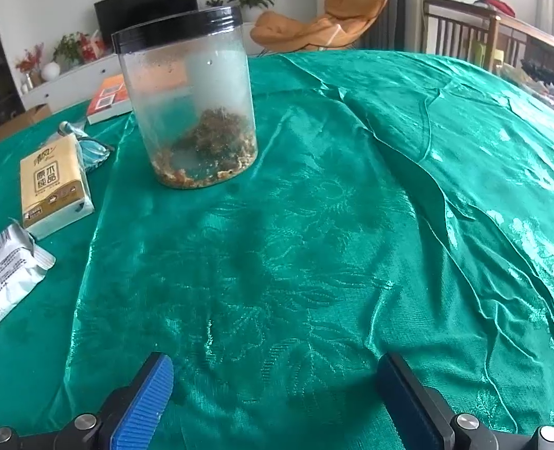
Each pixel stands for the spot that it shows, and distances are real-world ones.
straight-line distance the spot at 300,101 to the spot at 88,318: 28.6 centimeters
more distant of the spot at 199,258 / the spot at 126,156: The spot at 126,156
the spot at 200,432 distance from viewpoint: 9.7 centimeters
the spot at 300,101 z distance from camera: 32.5 centimeters
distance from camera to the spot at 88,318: 14.0 centimeters
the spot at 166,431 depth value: 9.8 centimeters
